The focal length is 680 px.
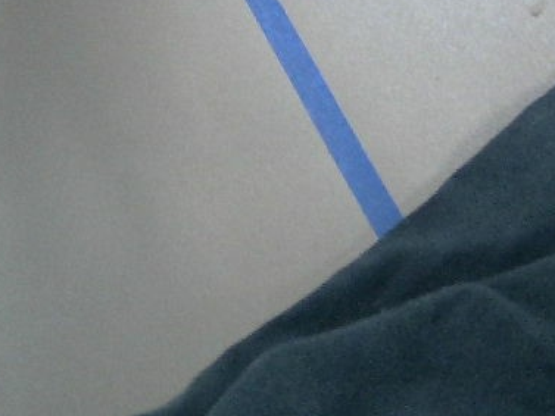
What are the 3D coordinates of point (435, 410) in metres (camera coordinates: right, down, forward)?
(0.042, 0.054, 0.181)

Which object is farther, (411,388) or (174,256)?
(174,256)

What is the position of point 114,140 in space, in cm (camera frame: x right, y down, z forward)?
(-5.4, -2.2, 22.5)

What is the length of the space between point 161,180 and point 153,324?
45 millimetres

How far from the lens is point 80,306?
0.707 feet

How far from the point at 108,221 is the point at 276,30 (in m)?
0.082

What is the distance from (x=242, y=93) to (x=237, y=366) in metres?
0.085

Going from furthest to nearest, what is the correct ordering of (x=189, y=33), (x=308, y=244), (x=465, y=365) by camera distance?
1. (x=189, y=33)
2. (x=308, y=244)
3. (x=465, y=365)

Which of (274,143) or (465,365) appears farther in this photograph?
(274,143)

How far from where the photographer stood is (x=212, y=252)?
0.210 m

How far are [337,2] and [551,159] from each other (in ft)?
0.272

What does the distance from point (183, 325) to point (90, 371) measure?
0.104 ft

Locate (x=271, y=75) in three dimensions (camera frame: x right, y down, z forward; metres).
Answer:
(-0.002, -0.042, 0.216)

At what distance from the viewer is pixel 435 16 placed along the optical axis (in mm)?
207

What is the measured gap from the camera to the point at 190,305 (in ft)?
0.682

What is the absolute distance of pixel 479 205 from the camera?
194 mm

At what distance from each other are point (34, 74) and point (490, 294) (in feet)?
0.548

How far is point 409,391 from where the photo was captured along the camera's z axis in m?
0.184

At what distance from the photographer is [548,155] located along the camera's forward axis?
0.191 metres

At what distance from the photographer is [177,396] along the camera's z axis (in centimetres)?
20.4

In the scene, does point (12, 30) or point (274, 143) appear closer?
point (274, 143)

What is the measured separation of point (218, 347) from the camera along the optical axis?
0.204 metres

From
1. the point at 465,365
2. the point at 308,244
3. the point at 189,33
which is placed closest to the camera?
the point at 465,365
